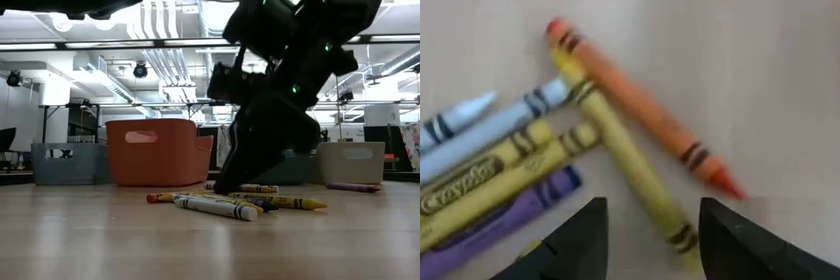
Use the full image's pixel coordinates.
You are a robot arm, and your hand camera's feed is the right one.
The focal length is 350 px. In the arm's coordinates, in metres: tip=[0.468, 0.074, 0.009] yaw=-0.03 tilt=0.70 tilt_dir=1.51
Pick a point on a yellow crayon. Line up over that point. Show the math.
Yellow crayon: pixel (630, 166)
Spot straight below the gripper: (661, 218)
Error right in the image ≈ -0.010 m
Error up in the image ≈ 0.018 m
Image right, in the arm's axes = (cos(yaw), sin(yaw)) = (cos(-0.03), sin(-0.03)) = (1.000, -0.030)
Image up, in the arm's axes = (-sin(yaw), cos(yaw)) = (0.030, 1.000)
Move = error right × image right + error up × image up = -0.010 × (1.000, -0.030) + 0.018 × (0.030, 1.000) = (-0.009, 0.018) m
Target = tip + move = (0.468, 0.074) + (-0.009, 0.018) = (0.459, 0.092) m
Length of the move = √((-0.009)² + 0.018²) = 0.02012 m
Lined up already (within 0.02 m)? 0.02012 ≥ 0.02, so no
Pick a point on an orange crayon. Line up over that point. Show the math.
Orange crayon: pixel (646, 108)
Spot straight below the gripper: (661, 218)
Error right in the image ≈ -0.004 m
Error up in the image ≈ 0.038 m
Image right, in the arm's axes = (cos(yaw), sin(yaw)) = (cos(-0.03), sin(-0.03)) = (1.000, -0.030)
Image up, in the arm's axes = (-sin(yaw), cos(yaw)) = (0.030, 1.000)
Move = error right × image right + error up × image up = -0.004 × (1.000, -0.030) + 0.038 × (0.030, 1.000) = (-0.003, 0.038) m
Target = tip + move = (0.468, 0.074) + (-0.003, 0.038) = (0.465, 0.112) m
Length of the move = √((-0.003)² + 0.038²) = 0.038 m
Lined up already (within 0.02 m)? 0.038 ≥ 0.02, so no
